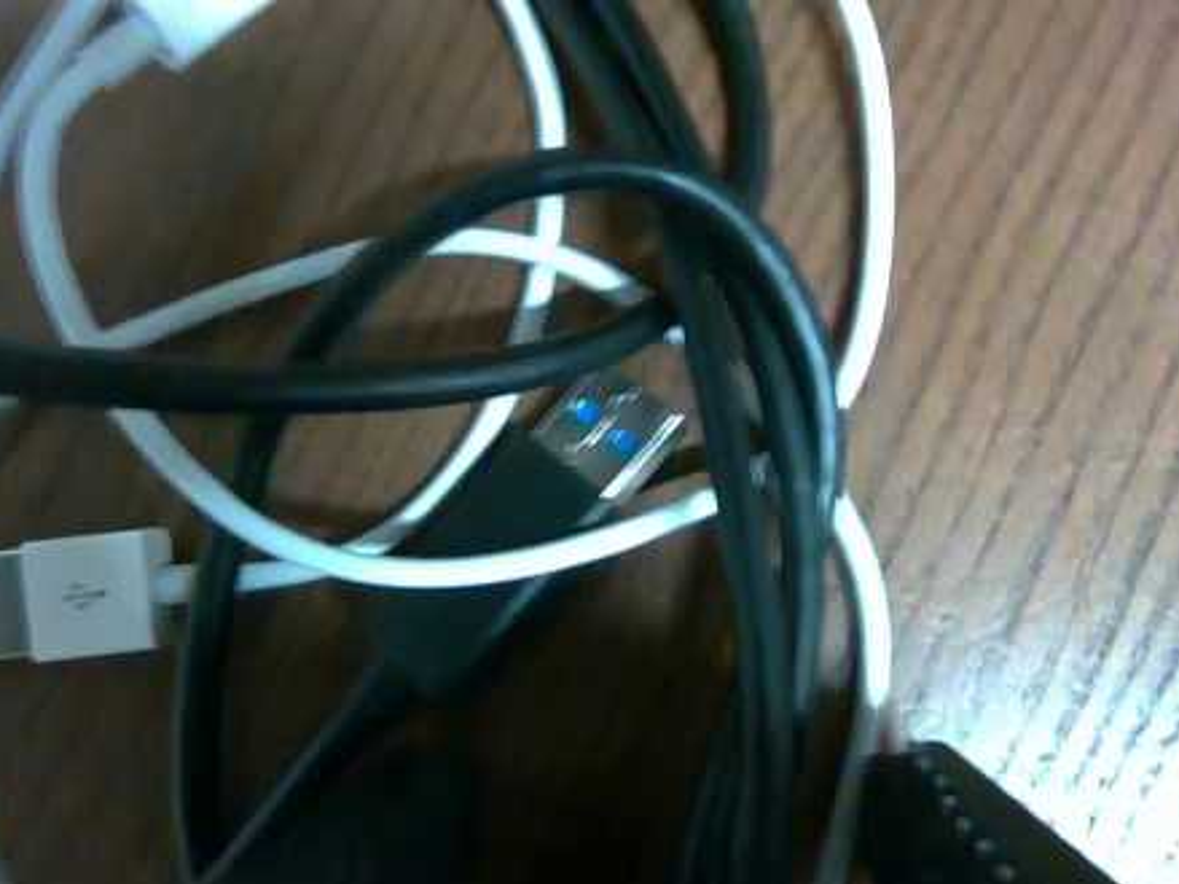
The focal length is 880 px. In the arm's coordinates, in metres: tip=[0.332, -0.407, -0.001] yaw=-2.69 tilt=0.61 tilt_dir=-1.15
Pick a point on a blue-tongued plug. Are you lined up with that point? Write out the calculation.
Blue-tongued plug: pixel (608, 428)
Going straight down, the gripper lands at: (660, 787)
Offset right in the picture ≈ -0.006 m
Offset up in the picture ≈ 0.040 m
Picture right, in the arm's axes = (cos(yaw), sin(yaw)) = (cos(-2.69), sin(-2.69)) = (-0.900, -0.436)
Picture up, in the arm's axes = (-sin(yaw), cos(yaw)) = (0.436, -0.900)
Move = offset right · picture right + offset up · picture up = -0.006 · (-0.900, -0.436) + 0.040 · (0.436, -0.900) = (0.023, -0.033) m
New position = tip + move = (0.332, -0.407) + (0.023, -0.033) = (0.355, -0.440) m
Distance to move = √(0.023² + (-0.033)²) = 0.040 m
Lined up (within 0.02 m)? 0.040 ≥ 0.02, so no
